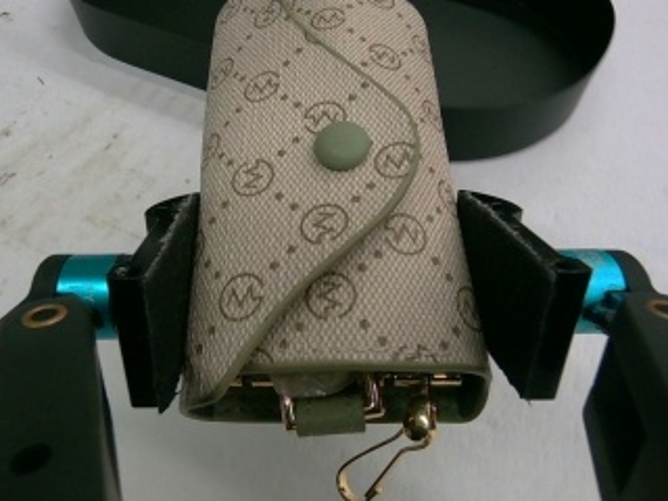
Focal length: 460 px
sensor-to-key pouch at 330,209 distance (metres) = 0.088
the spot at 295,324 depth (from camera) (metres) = 0.082
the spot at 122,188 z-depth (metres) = 0.187
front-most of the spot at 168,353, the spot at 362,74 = spot at 168,353
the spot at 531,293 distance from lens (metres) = 0.079
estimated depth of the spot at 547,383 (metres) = 0.082
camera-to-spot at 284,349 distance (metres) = 0.080
